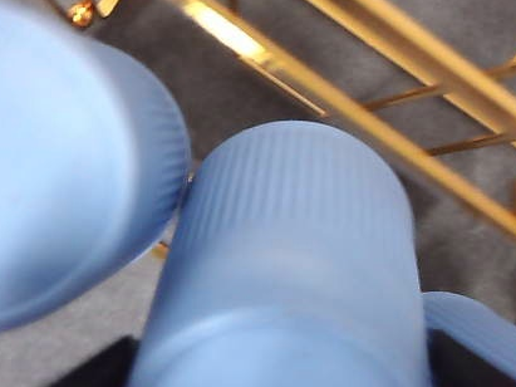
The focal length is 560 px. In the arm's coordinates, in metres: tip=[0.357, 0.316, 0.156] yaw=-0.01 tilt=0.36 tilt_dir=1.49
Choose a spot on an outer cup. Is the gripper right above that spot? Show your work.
Outer cup: at (30, 148)
Going straight down, the gripper lands at: (287, 352)
Gap right in the picture ~ -0.042 m
Gap up in the picture ~ 0.040 m
Picture right, in the arm's axes = (cos(yaw), sin(yaw)) = (cos(-0.01), sin(-0.01)) = (1.000, -0.010)
Picture up, in the arm's axes = (-sin(yaw), cos(yaw)) = (0.010, 1.000)
Move = gap right * picture right + gap up * picture up = -0.042 * (1.000, -0.010) + 0.040 * (0.010, 1.000) = (-0.042, 0.040) m
Goal = tip + move = (0.357, 0.316) + (-0.042, 0.040) = (0.315, 0.356) m
Length of the move = sqrt((-0.042)**2 + 0.040**2) = 0.058 m
Lined up (within 0.02 m)? 0.058 >= 0.02, so no
